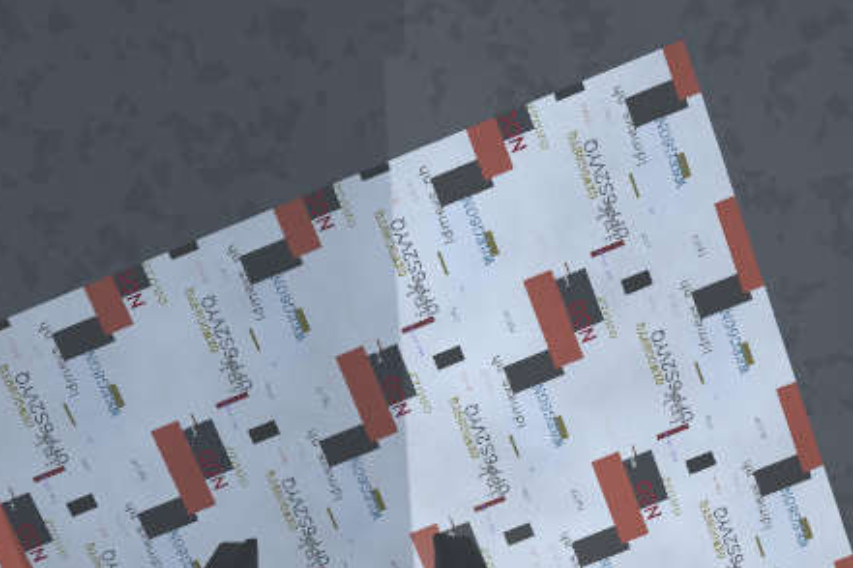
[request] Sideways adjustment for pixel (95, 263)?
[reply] left by 3 inches
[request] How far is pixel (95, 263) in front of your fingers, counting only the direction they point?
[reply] 3 inches
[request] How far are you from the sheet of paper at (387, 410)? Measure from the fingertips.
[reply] 3 inches
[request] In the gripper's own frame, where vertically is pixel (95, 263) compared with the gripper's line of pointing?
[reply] up by 2 inches
